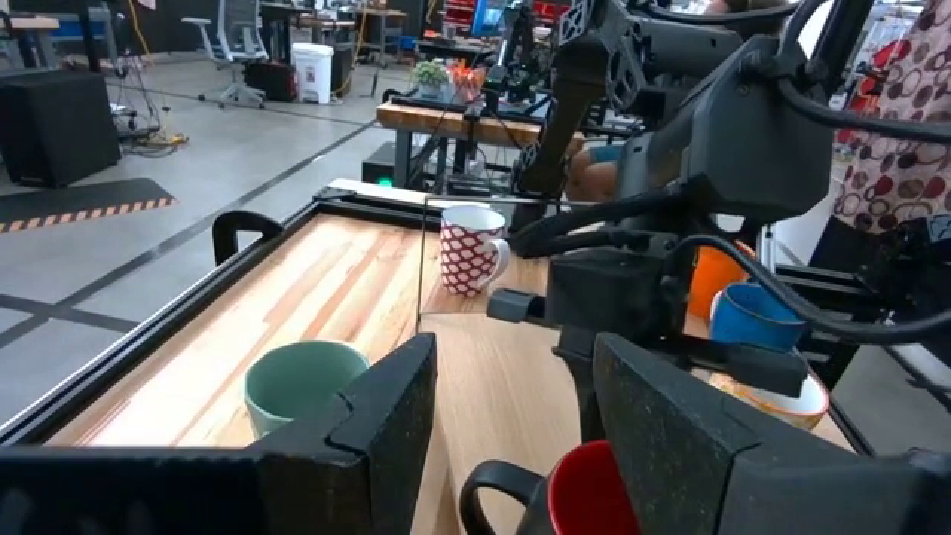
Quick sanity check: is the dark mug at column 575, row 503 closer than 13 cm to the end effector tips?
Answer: nope
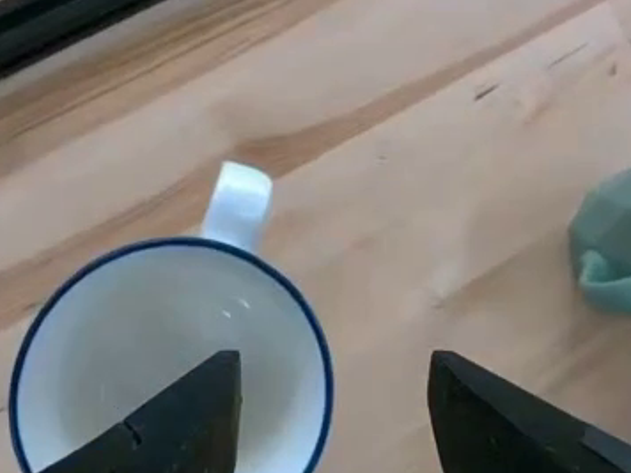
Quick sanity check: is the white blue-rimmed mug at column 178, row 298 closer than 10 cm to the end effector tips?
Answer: yep
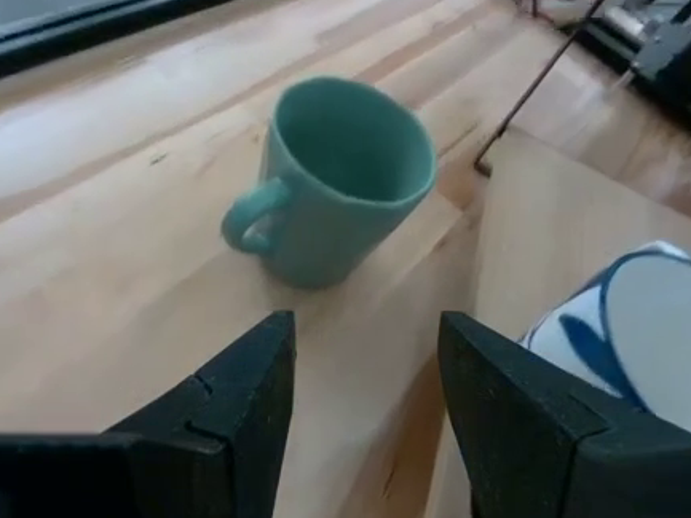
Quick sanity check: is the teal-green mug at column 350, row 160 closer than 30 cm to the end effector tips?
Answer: yep
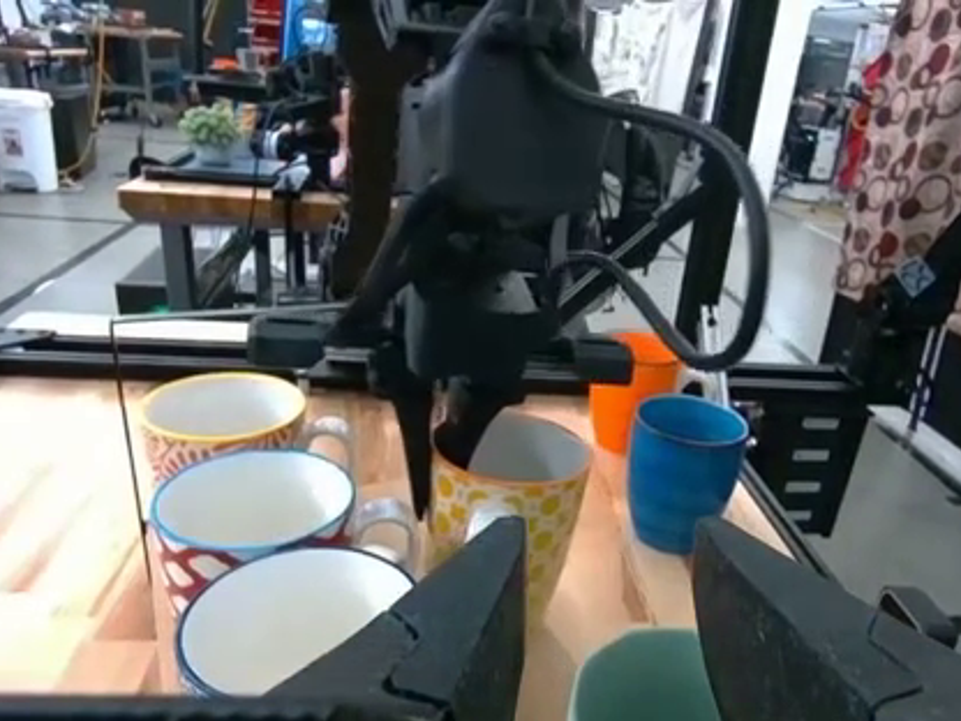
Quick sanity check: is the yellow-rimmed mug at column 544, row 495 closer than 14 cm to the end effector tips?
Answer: nope
